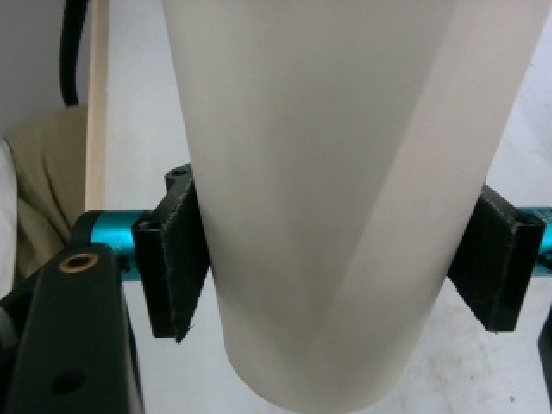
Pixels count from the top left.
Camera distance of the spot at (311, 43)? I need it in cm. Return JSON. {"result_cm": 4.9}
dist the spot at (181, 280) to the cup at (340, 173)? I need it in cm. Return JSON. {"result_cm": 4.6}
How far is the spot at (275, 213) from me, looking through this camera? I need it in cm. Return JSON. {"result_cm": 6.7}
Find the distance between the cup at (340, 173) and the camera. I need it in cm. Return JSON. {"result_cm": 5.9}
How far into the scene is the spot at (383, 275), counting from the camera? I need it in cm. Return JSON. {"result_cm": 7.3}
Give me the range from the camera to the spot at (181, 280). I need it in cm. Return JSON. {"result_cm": 8.5}
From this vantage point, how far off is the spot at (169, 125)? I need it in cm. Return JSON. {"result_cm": 24.4}
